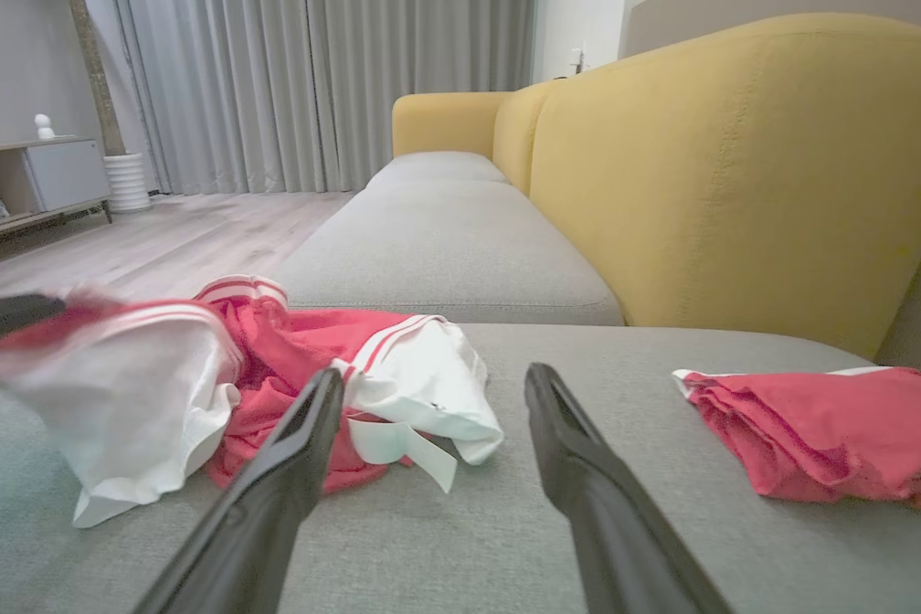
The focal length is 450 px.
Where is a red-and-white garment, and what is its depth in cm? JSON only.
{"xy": [160, 383], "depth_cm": 24.6}
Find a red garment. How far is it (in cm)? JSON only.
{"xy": [875, 435], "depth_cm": 22.8}
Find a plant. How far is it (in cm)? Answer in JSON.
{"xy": [111, 133], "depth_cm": 285.6}
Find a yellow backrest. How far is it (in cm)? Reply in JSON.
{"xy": [749, 152], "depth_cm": 47.6}
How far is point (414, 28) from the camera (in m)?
3.155
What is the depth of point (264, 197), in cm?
343.1
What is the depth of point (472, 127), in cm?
258.2
